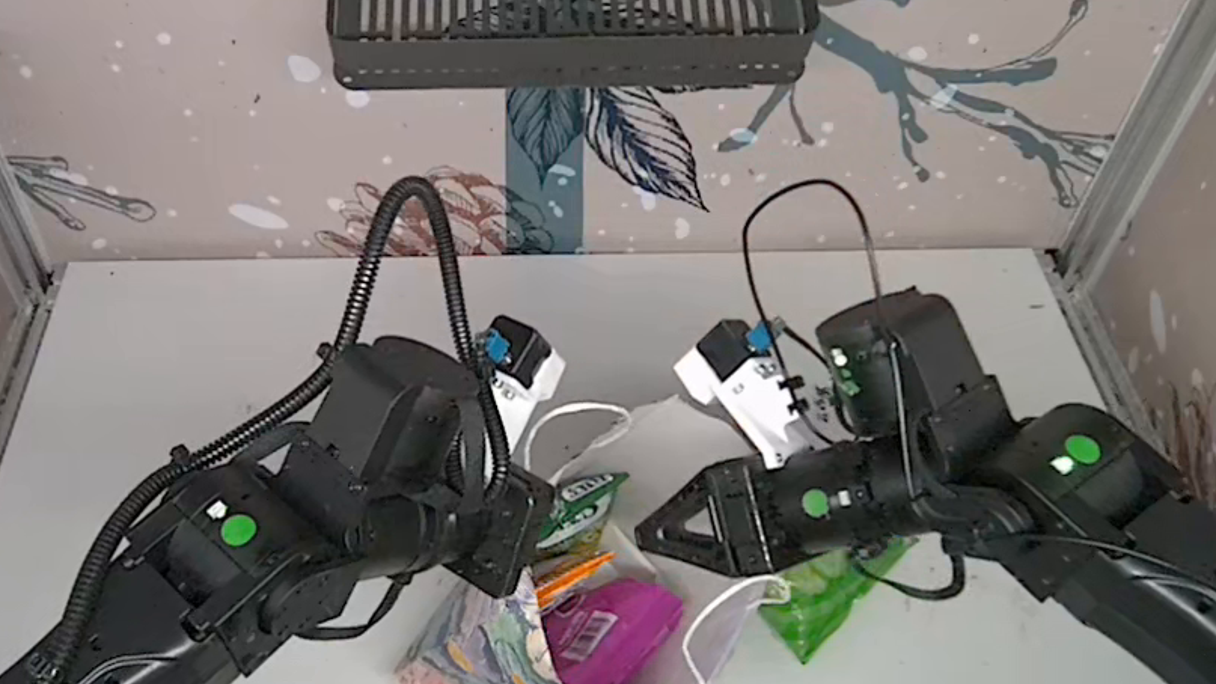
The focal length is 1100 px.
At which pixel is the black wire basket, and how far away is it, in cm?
(473, 15), 106.7 cm
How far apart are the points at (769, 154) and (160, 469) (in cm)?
84.0
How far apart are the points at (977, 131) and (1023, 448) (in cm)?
74.9
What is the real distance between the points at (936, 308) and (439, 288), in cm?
25.6
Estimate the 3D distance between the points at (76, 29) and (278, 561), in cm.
76.9
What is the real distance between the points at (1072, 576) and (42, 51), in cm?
99.6
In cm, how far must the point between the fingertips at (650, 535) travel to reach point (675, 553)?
3.9
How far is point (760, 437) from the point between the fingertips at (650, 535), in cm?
10.9
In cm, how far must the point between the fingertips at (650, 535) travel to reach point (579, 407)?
11.3
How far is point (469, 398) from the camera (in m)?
0.523
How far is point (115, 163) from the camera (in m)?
1.171
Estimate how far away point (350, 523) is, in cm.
51.0
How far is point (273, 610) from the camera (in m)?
0.474
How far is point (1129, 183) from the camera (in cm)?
116.6
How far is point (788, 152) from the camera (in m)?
1.173
